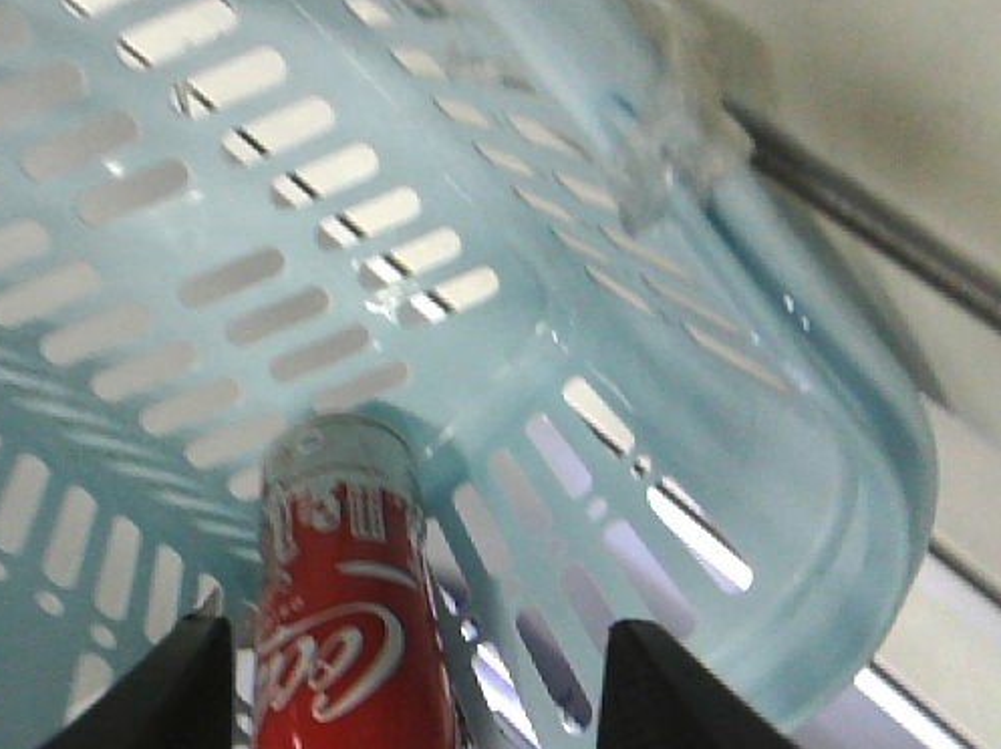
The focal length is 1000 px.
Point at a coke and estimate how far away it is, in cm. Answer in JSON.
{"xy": [353, 707], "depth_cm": 23.7}
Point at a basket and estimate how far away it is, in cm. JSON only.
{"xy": [103, 234], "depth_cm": 30.7}
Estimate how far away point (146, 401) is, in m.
0.341
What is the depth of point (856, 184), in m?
0.191
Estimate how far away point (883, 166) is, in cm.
18.9
